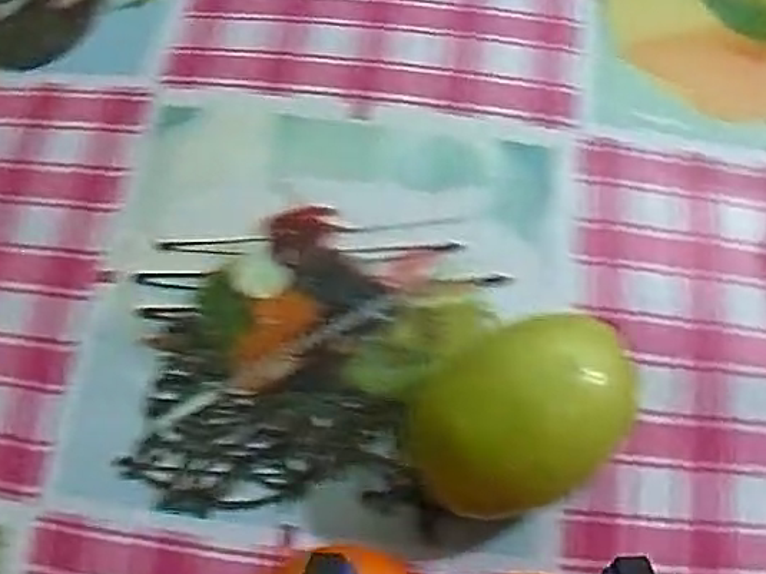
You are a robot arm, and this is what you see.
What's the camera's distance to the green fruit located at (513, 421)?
Roughly 6.8 inches
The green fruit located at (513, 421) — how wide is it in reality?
Roughly 2.0 inches
